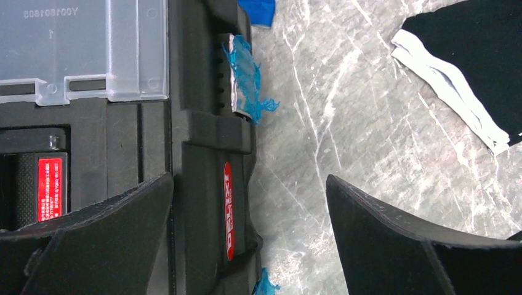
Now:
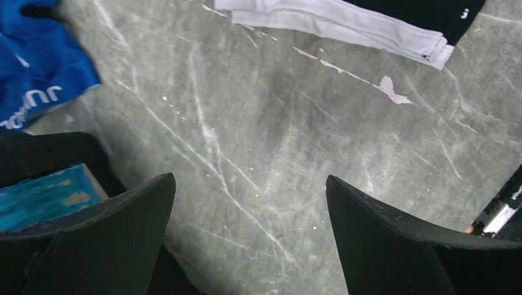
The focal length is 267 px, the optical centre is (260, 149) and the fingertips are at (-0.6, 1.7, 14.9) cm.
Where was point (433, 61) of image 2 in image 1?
[496, 147]
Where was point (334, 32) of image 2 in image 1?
[450, 99]
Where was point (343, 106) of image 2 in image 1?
[427, 145]
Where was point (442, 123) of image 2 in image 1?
[478, 188]
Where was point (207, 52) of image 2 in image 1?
[362, 60]
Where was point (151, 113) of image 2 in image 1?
[294, 71]
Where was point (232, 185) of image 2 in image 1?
[323, 154]
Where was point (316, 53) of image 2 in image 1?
[429, 105]
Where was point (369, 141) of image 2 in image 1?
[431, 176]
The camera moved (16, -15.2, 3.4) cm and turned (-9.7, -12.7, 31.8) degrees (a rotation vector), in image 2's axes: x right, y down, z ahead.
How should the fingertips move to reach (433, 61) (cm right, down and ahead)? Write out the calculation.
Match in image 1: (496, 147)
Lens distortion: small
Corrected for the turn = (496, 147) rotated by (9.7, 12.7, -31.8) degrees = (582, -93)
Disparity in y = -93 - 61 = -154 px
Pixels from centre = -93 - 149 = -242 px
Depth = (focal length × move down - pixels from centre × move ahead) / disparity = (267 × (-15.2) - (-242) × 3.4) / (-154) = (-4058.4 - (-822.8)) / (-154) = -3235.6 / (-154) = 21.0 cm
Right of the camera ≈ 13.8 cm
Down from the camera ≈ -7.0 cm
From the fingertips = (right, down, depth) - fingertips = (13.8, -7.0, 21.0) - (-0.6, 1.7, 14.9) = (14.4, -8.7, 6.1) cm
Between the fingers? no
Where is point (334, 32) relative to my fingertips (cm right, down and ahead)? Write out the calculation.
Match in image 1: (450, 99)
Lens distortion: small
Corrected for the turn = (450, 99) rotated by (9.7, 12.7, -31.8) degrees = (487, -107)
Disparity in x = 487 - 334 = 153 px
Pixels from centre = 487 - 260 = 227 px
Depth = (focal length × move right - pixels from centre × move ahead) / disparity = (267 × 16 - 227 × 3.4) / 153 = (4272 - 771.8) / 153 = 3500.2 / 153 = 22.9 cm
Right of the camera = (x - centre x) × depth / focal length = (334 - 260) × 22.9 / 267 = 6.3 cm
Down from the camera = (y - centre y) × depth / focal length = (32 - 149) × 22.9 / 267 = -10.0 cm
From the fingertips = (right, down, depth) - fingertips = (6.3, -10.0, 22.9) - (-0.6, 1.7, 14.9) = (6.9, -11.7, 8.0) cm
Between the fingers? no
